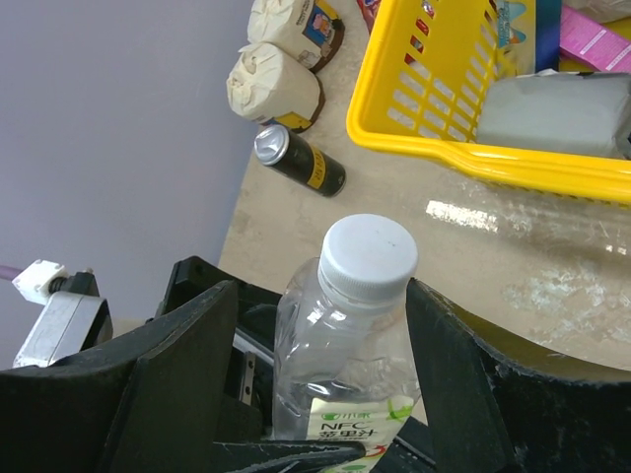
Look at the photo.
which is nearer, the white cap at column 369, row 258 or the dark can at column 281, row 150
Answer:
the white cap
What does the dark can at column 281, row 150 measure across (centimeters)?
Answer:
around 5.1 centimeters
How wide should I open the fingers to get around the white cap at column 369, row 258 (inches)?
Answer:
around 1.5 inches
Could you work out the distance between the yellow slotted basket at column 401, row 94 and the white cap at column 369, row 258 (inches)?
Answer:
around 8.6 inches
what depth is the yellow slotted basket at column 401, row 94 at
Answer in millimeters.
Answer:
around 328 millimeters
